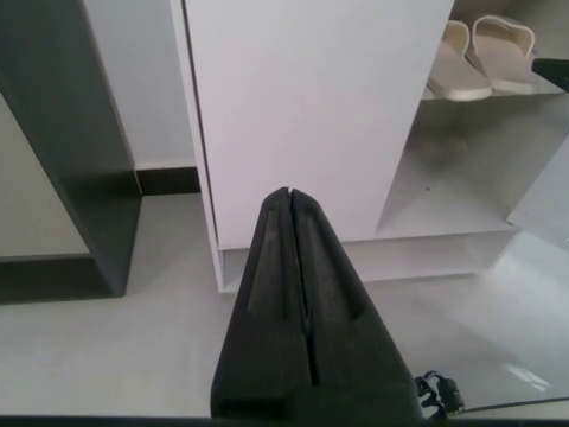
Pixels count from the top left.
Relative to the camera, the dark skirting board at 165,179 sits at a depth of eight hundred thirteen millimetres.
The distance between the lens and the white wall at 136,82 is six hundred fifty-four millimetres.
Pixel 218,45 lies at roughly three hundred sixty-nine millimetres from the camera.
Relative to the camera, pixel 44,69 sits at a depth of four hundred forty-one millimetres.
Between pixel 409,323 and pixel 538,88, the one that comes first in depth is pixel 538,88.
